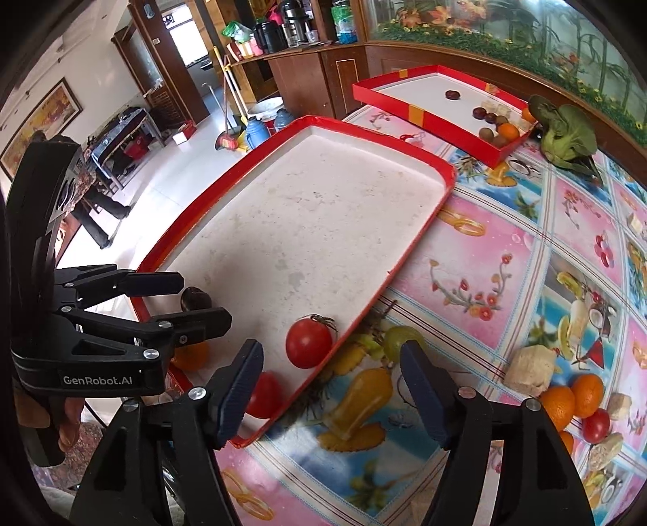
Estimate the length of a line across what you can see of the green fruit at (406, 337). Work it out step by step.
Real size ≈ 2.6 cm
Edge pixels: (384, 350), (419, 331)
Size in the image = √((419 − 384)² + (350 − 331)²) = 40 px
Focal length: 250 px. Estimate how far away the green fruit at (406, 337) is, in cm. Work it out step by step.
Depth = focal length × real size / size in the image = 250 × 2.6 / 40 = 16.2 cm
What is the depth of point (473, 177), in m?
0.230
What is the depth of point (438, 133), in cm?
26.6
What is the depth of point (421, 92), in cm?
33.3
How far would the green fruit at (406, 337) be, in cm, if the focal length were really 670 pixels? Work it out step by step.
Depth = focal length × real size / size in the image = 670 × 2.6 / 40 = 43.5 cm
